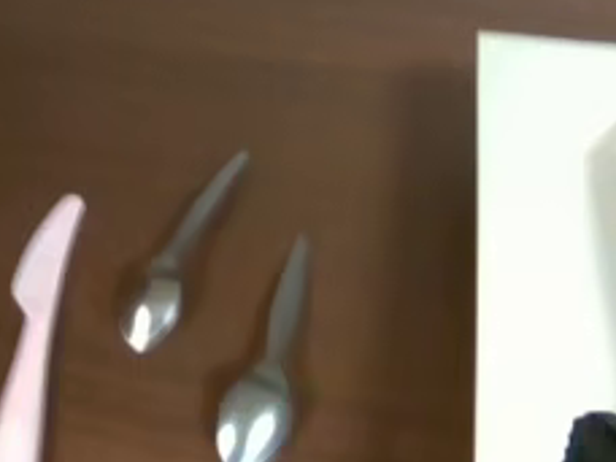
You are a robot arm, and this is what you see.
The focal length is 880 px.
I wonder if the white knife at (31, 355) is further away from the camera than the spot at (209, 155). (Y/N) N.
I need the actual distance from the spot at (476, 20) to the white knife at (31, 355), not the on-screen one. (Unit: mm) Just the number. 359
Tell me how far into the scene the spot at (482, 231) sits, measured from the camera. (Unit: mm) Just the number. 369
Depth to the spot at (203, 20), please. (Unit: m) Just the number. 0.568
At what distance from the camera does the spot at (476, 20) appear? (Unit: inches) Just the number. 22.7
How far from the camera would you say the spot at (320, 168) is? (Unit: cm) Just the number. 47.1
